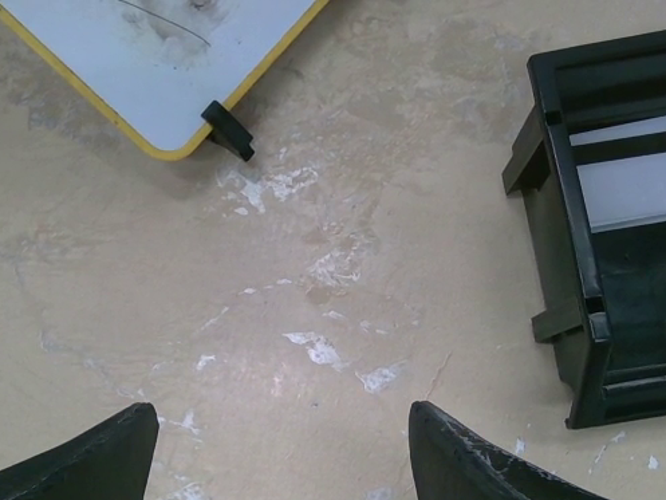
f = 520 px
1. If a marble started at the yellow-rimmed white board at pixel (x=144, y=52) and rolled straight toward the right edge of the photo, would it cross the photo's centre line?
yes
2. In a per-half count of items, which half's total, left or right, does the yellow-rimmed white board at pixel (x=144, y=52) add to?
left
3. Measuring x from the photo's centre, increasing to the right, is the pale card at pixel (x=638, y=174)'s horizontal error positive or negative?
positive
